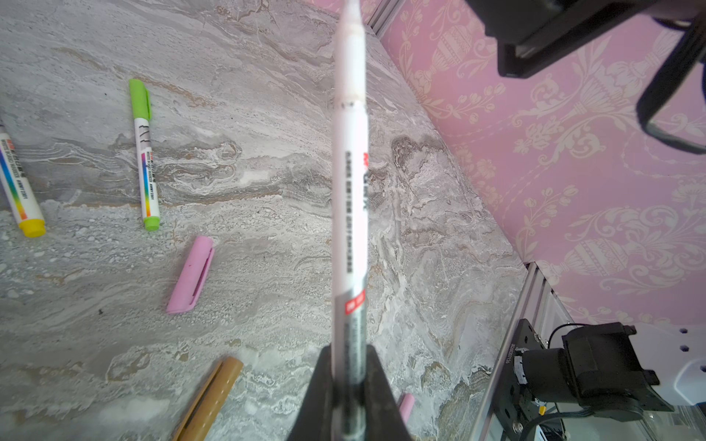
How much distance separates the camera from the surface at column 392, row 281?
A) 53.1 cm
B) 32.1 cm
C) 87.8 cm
B
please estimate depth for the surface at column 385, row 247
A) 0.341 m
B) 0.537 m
A
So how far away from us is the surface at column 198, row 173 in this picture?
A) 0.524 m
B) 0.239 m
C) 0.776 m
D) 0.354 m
B
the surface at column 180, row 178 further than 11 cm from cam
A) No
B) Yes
B
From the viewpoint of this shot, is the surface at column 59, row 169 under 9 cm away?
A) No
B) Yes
A
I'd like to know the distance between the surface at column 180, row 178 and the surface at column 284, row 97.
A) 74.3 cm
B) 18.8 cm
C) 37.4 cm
B
